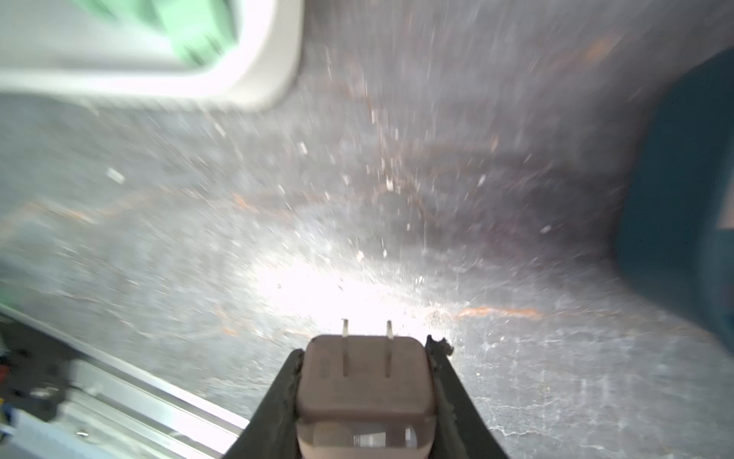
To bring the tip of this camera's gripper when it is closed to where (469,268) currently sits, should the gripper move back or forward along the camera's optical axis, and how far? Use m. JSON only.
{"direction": "forward", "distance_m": 0.094}

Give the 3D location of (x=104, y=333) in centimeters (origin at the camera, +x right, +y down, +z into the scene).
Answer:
(-24.3, 9.7, 24.3)

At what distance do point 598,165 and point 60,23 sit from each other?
0.452 meters

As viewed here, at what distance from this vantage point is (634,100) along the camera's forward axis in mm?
167

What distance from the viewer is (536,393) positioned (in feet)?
0.615

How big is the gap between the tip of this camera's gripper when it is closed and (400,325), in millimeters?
111

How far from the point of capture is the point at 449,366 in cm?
8.5

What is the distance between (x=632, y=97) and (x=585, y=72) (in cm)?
3.3

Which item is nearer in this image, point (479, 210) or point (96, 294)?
point (479, 210)

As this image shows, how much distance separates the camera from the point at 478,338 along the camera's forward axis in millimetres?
191

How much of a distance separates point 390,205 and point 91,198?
273 mm

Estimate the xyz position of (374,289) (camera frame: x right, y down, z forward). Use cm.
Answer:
(1.0, 4.7, 20.1)

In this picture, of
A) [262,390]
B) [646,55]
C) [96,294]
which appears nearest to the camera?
[646,55]

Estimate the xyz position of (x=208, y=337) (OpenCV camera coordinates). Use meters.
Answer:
(-0.135, 0.093, 0.225)

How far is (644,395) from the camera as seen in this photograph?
17.7cm

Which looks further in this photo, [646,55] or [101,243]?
[101,243]

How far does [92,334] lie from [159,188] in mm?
152

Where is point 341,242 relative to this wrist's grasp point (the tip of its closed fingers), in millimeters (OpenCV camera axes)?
(-16, -37, 107)

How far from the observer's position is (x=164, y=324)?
0.232 metres

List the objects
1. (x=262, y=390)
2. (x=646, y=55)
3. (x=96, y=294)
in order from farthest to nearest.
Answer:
(x=96, y=294) → (x=262, y=390) → (x=646, y=55)

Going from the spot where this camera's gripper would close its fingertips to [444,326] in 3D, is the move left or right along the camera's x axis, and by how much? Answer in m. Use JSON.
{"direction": "right", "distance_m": 0.062}

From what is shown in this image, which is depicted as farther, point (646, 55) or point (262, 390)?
point (262, 390)

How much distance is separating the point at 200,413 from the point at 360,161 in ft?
0.827

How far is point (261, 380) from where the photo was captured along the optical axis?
220mm

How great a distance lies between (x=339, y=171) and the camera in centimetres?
20.0

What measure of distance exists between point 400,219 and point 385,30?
5.13 inches

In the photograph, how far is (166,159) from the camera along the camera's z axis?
22.1cm
